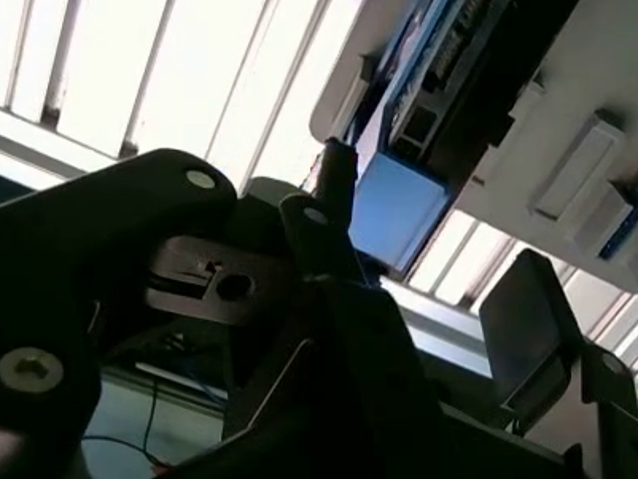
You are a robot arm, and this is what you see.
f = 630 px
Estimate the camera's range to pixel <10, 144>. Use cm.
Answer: Approx. 33.9 centimeters
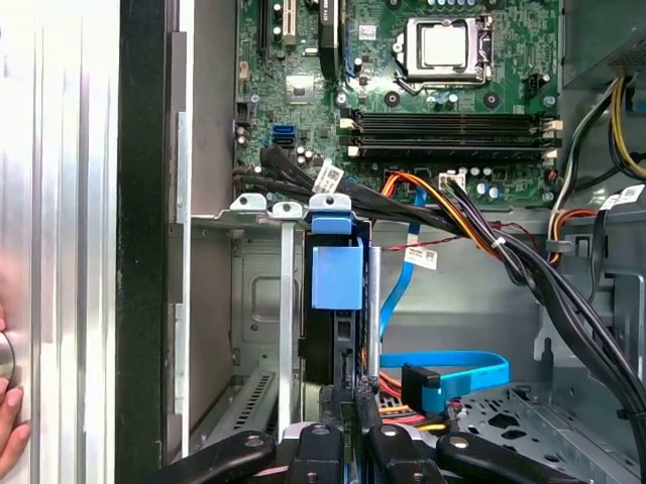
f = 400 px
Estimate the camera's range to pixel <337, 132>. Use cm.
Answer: Approx. 30.4 centimeters
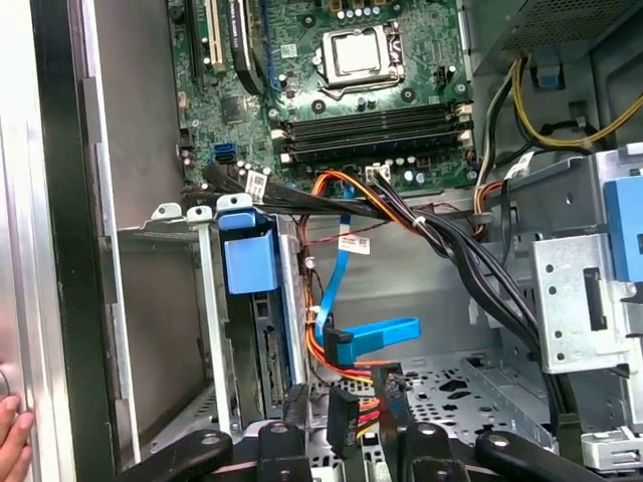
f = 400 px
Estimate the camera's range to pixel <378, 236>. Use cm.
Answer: Approx. 34.7 centimeters
